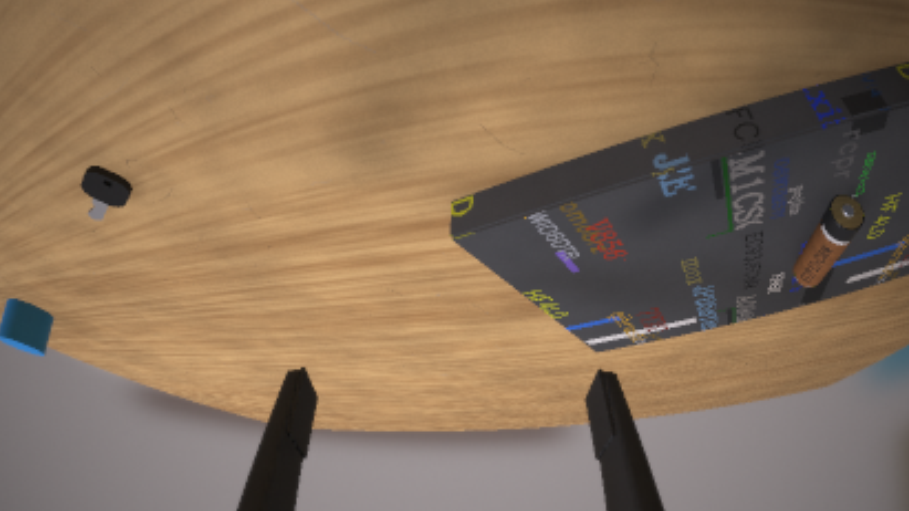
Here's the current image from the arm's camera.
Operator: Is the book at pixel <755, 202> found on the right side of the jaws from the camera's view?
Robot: Yes.
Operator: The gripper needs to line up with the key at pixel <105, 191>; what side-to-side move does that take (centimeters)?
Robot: Left: 13.3 cm.
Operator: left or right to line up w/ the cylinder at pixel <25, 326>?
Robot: Left.
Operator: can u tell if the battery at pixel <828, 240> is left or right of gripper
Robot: Right.
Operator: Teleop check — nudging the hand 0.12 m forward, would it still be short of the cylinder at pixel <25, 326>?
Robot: No.
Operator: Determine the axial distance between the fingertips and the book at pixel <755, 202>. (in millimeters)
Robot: Roughly 35 mm.
